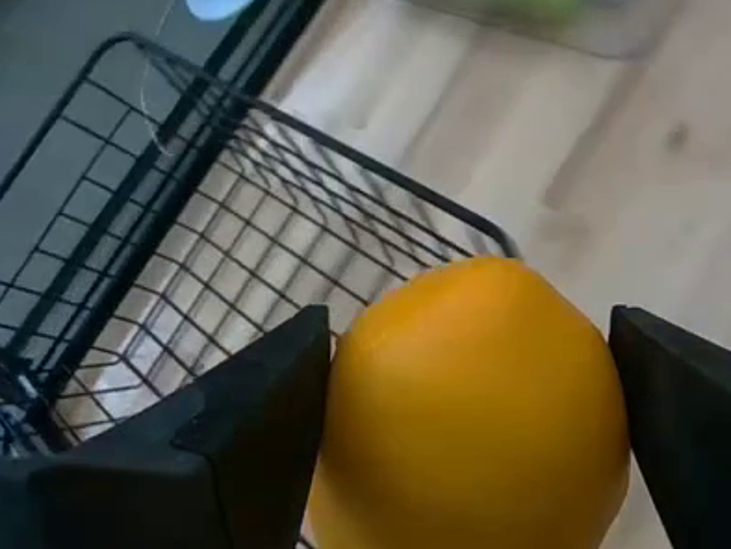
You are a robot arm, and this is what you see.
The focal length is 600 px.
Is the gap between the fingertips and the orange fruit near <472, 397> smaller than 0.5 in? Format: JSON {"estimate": false}
